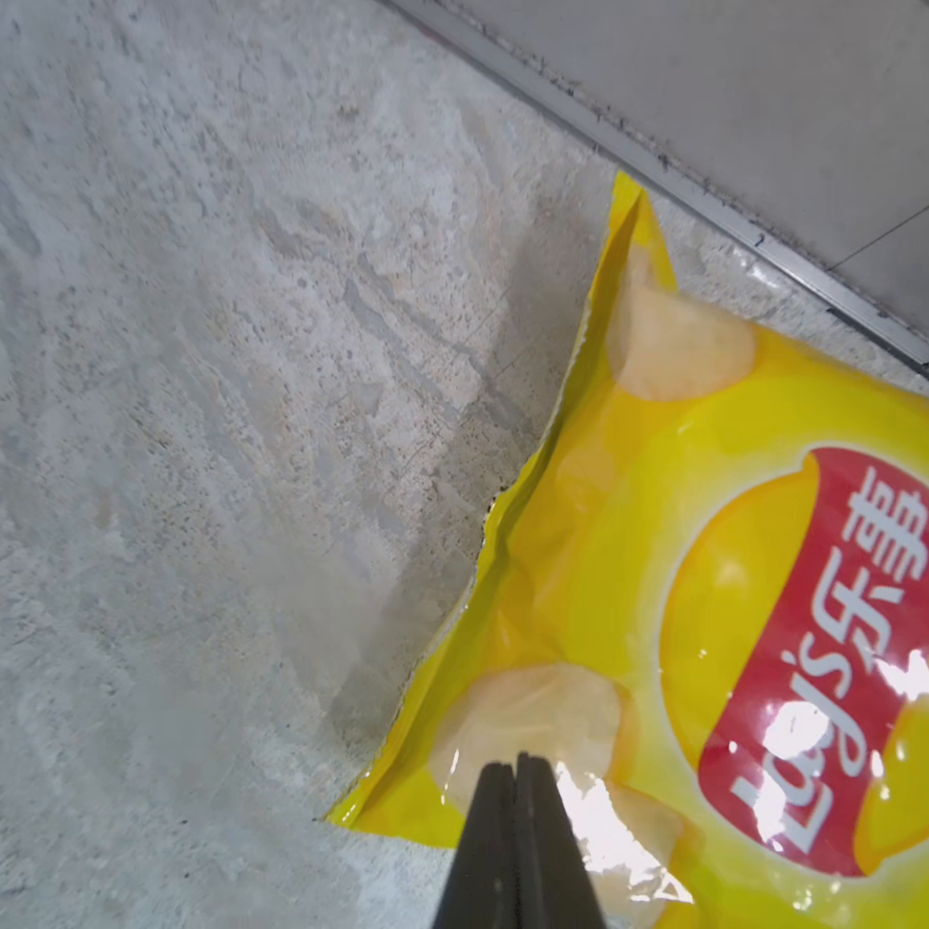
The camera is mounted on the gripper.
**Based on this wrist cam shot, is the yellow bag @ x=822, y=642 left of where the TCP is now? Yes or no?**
No

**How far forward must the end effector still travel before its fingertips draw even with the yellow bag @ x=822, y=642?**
Around 2.0 centimeters

